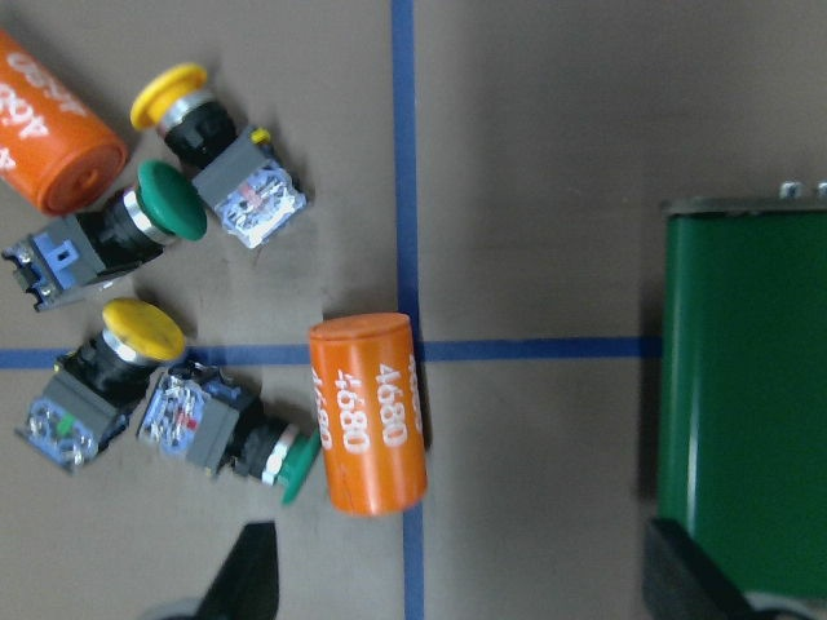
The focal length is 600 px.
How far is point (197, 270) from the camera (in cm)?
28.5
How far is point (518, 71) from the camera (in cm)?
27.2
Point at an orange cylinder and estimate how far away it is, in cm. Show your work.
Position in the image: (363, 362)
Edge pixels: (319, 421), (419, 409)
Apparent size = √((419 - 319)² + (421 - 409)²) = 101 px
Actual size ≈ 4.4 cm
Distance = focal length · actual size / apparent size = 600 · 4.4 / 101 = 26.1 cm
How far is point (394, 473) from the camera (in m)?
0.256
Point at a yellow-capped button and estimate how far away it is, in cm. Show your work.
Position in the image: (145, 328)
Edge pixels: (107, 303), (181, 353)
Apparent size = √((181 - 107)² + (353 - 303)²) = 89 px
Actual size ≈ 3.7 cm
Distance = focal length · actual size / apparent size = 600 · 3.7 / 89 = 24.9 cm
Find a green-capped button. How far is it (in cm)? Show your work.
Position in the image: (171, 200)
Edge pixels: (139, 170), (203, 235)
Apparent size = √((203 - 139)² + (235 - 170)²) = 91 px
Actual size ≈ 3.6 cm
Distance = focal length · actual size / apparent size = 600 · 3.6 / 91 = 23.7 cm
